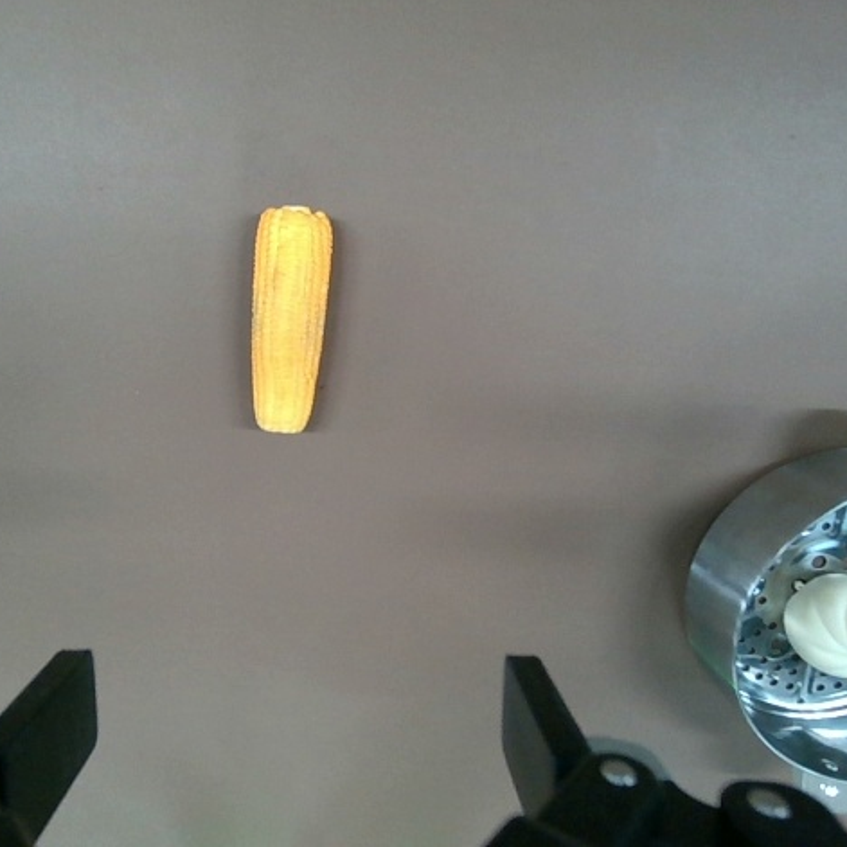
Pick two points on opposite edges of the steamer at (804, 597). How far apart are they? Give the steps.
Real span ≈ 24.0 cm
Edges: (804, 459), (804, 768)
Span in the image = 768 - 459 = 309 px
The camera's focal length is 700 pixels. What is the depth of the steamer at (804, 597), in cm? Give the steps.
Depth = focal length · real span / span in the image = 700 · 24.0 / 309 = 54.4 cm
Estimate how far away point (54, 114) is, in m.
0.47
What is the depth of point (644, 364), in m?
0.51
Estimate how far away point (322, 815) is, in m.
0.61
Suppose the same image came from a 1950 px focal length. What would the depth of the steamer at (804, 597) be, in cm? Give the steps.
Depth = focal length · real span / span in the image = 1950 · 24.0 / 309 = 151.5 cm
